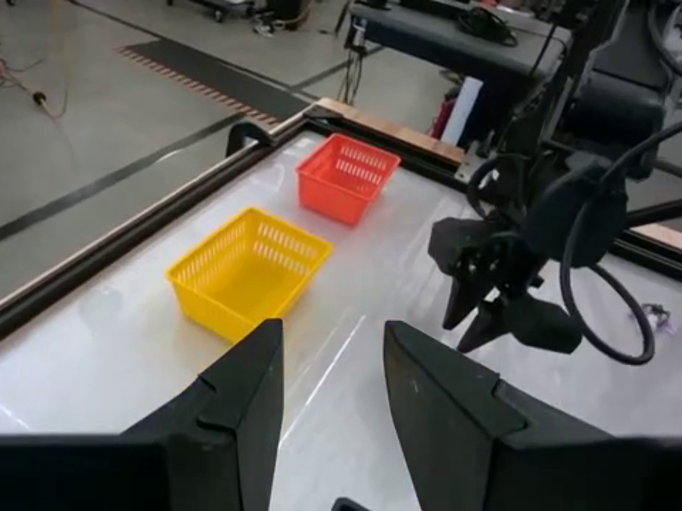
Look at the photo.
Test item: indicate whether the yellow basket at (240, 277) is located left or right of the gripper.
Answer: That's left.
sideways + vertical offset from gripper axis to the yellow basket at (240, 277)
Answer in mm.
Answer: It's 71 mm left and 140 mm down.
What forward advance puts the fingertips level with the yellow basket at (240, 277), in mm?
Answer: Estimated 383 mm.
